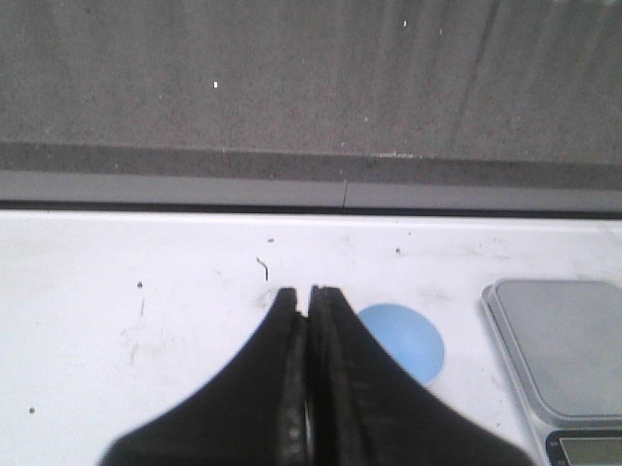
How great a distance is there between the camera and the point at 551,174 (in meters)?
0.56

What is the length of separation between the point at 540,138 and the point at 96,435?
21.78 inches

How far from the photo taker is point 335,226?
22.90 inches

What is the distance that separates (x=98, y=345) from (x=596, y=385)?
427 millimetres

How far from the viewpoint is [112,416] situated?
396 millimetres

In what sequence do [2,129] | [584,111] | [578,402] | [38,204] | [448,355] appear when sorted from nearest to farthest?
[578,402] < [448,355] < [2,129] < [38,204] < [584,111]

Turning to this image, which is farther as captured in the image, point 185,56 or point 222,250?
point 185,56

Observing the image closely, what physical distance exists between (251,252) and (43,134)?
0.822ft

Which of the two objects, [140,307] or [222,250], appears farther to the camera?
[222,250]

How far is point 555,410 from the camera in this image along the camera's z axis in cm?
38.7

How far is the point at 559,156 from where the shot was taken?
0.56 m

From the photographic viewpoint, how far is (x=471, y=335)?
48.0cm

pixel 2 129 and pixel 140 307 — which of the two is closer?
pixel 140 307

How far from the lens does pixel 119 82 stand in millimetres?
609

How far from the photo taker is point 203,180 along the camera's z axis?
551mm

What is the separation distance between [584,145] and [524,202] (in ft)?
0.31

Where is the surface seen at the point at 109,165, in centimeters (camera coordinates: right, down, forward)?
(-22.0, -7.4, 52.8)

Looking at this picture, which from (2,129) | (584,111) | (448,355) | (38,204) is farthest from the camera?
(584,111)

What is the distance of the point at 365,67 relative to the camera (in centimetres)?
67.6

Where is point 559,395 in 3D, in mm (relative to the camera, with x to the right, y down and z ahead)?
(199, 130, 396)

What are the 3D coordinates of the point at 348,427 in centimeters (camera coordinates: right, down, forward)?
(0.5, 2.6, 6.8)

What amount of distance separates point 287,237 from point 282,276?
0.204 ft

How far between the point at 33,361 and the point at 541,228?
569mm
